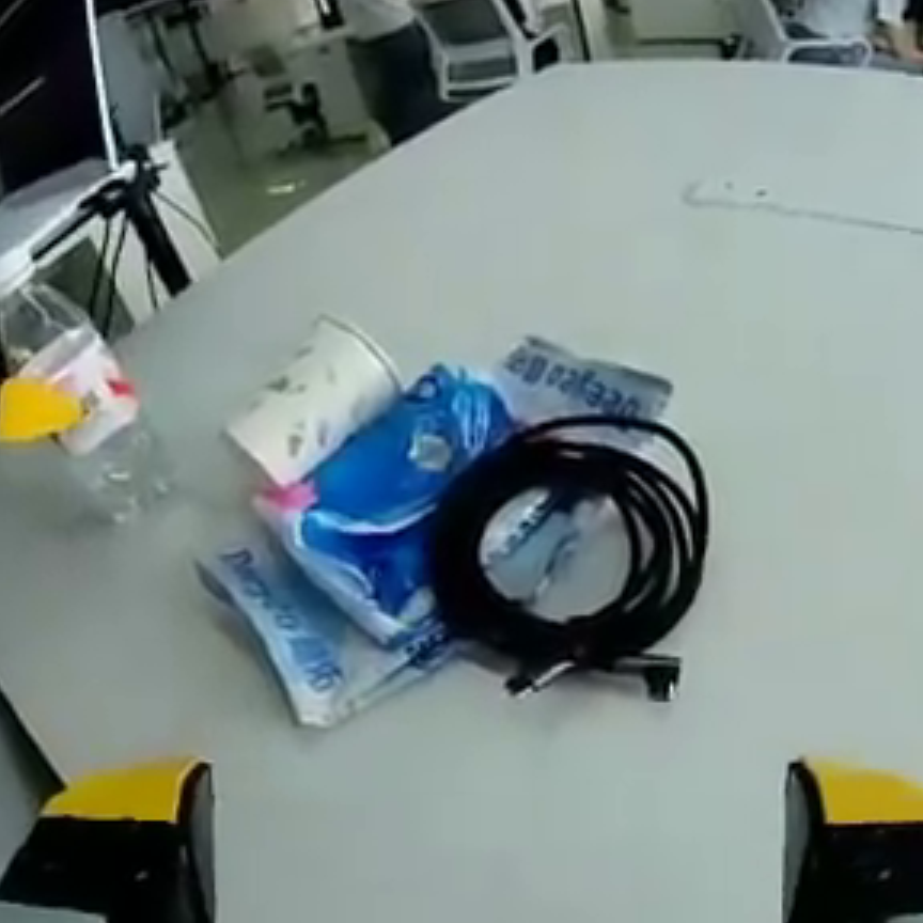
The distance of the packets at <354, 552> from the cup at <296, 399> is about 3.6 inches.
In this photo, of the cup at <296, 399> and the packets at <354, 552>, the one closer to the camera is the packets.
In camera coordinates, the bottle at <116, 466> has a depth of 13.1 inches.
For the cup at <296, 399>, the width is 1.8 inches.
